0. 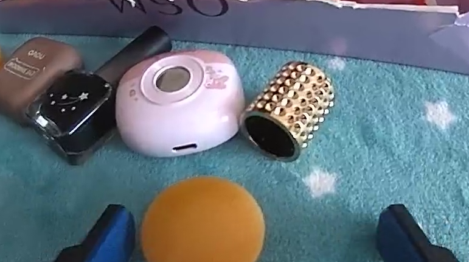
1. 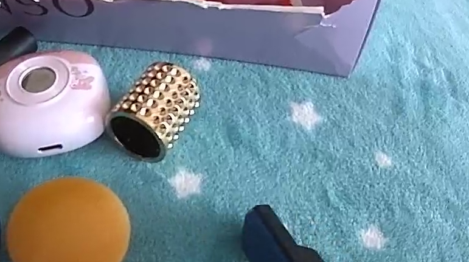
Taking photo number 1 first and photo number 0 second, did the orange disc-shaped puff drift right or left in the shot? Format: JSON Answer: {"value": "right"}
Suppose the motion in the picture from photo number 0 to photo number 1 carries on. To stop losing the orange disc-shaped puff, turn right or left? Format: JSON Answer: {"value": "left"}
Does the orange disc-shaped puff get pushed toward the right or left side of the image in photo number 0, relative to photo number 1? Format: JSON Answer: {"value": "right"}
